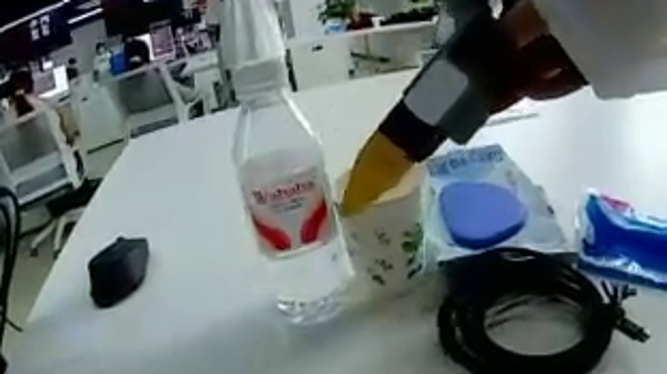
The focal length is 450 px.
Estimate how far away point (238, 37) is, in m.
2.430
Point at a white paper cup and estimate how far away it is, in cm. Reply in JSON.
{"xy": [383, 236], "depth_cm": 29.0}
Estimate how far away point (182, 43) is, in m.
2.890
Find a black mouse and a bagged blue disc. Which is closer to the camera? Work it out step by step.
Black mouse: at (118, 270), depth ≈ 36.3 cm
Bagged blue disc: at (484, 206), depth ≈ 40.5 cm
Comparison: 36.3 < 40.5
Closer to the camera: black mouse
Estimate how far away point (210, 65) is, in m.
2.862
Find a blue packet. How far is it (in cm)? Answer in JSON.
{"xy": [657, 244], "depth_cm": 31.3}
